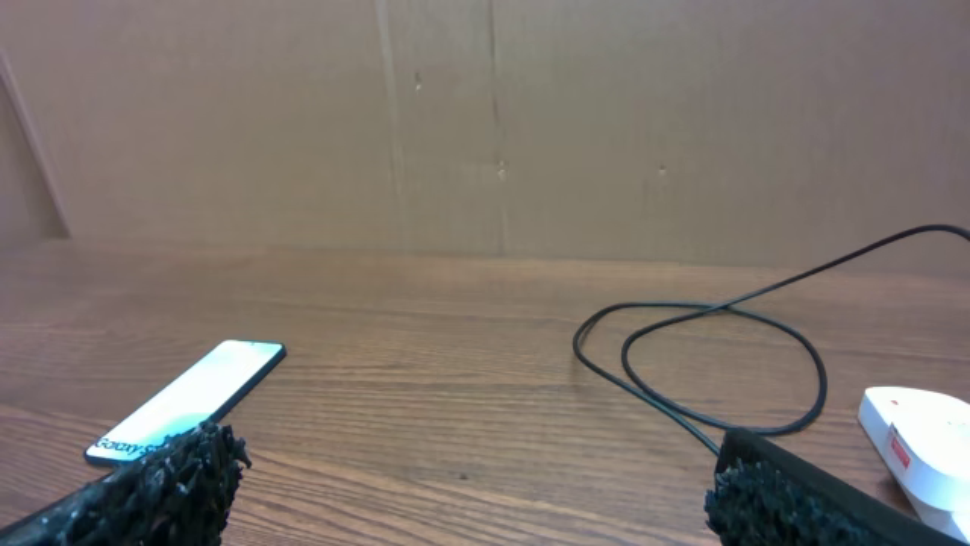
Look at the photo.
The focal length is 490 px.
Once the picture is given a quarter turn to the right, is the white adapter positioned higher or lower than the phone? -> lower
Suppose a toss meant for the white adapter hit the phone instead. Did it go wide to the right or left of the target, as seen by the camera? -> left
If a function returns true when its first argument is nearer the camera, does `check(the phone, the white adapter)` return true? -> no
